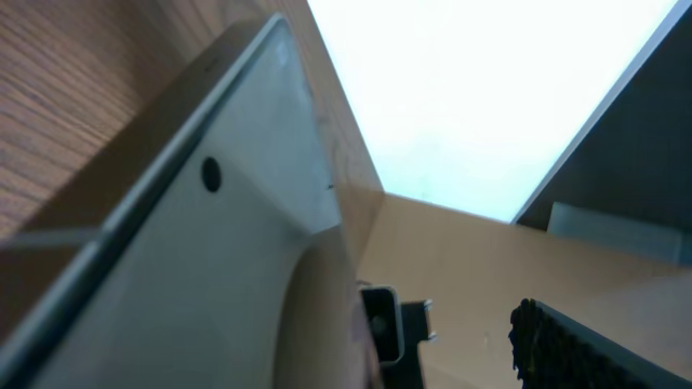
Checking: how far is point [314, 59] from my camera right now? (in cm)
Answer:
It's roughly 47.1 centimeters from the lens.
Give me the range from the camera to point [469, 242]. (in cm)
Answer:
Roughly 92.8 centimeters.
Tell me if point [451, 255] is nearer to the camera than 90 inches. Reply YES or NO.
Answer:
YES
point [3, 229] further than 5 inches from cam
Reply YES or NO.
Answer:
YES
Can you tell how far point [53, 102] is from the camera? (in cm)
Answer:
Somewhere near 20.4 centimeters.
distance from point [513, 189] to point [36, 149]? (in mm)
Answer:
The distance is about 740 millimeters.
